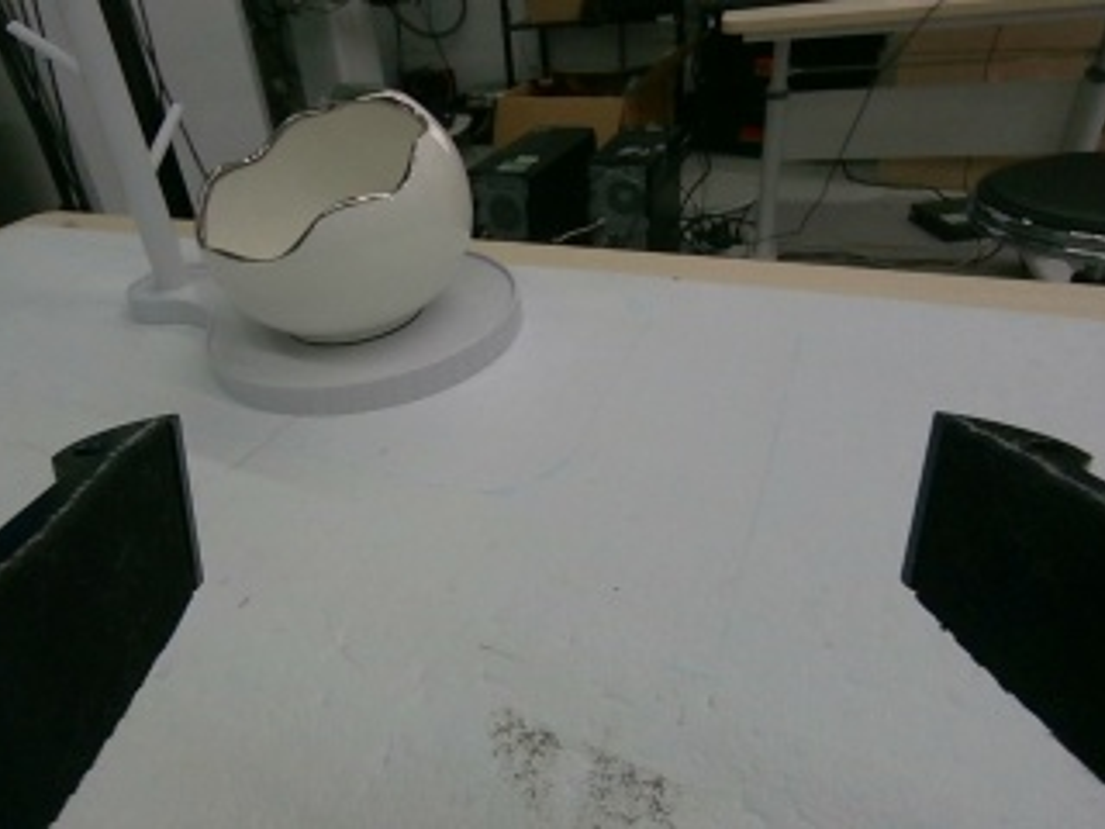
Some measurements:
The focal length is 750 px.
Operator: Looking at the white eggshell-shaped bowl, how wide is it?
Robot: about 12.0 cm
